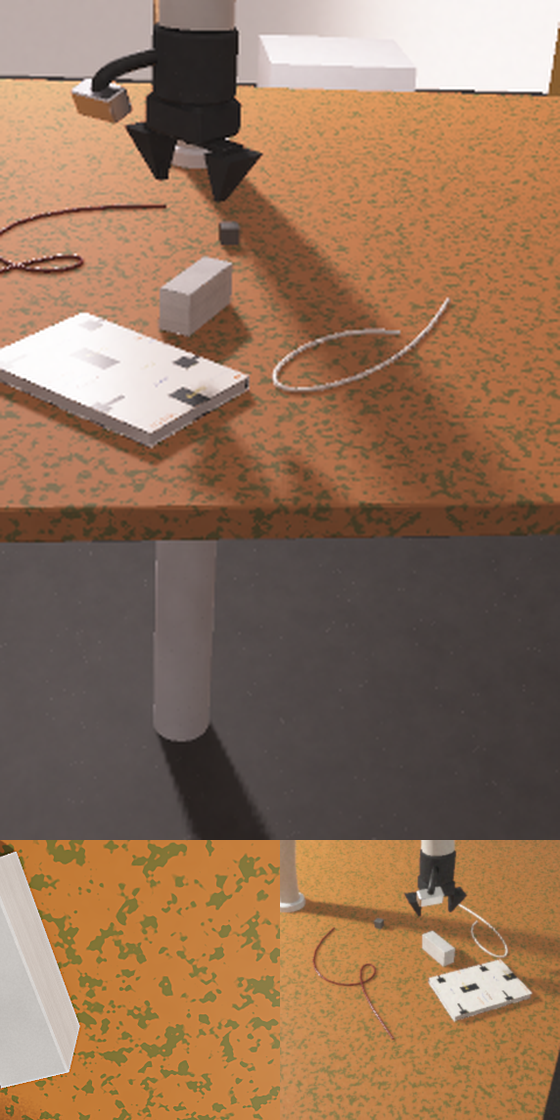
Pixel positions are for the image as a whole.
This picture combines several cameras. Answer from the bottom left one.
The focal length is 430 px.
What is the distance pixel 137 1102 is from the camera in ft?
0.754

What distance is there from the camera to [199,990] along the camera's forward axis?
0.206m

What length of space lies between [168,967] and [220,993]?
1.11 inches

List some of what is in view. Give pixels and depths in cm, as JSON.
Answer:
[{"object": "block", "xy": [2, 967], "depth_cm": 15.6}]

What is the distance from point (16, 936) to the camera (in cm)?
15.2

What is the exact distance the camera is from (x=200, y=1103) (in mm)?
231

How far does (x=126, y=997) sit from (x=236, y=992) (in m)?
0.052

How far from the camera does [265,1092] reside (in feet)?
0.750

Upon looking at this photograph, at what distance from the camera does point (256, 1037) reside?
0.709 ft

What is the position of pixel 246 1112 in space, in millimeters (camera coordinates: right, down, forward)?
(56, 71, 233)

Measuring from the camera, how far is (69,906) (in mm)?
189

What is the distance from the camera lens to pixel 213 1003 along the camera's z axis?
0.209 meters

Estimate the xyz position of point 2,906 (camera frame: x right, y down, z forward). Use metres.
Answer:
(-0.049, -0.026, 0.147)
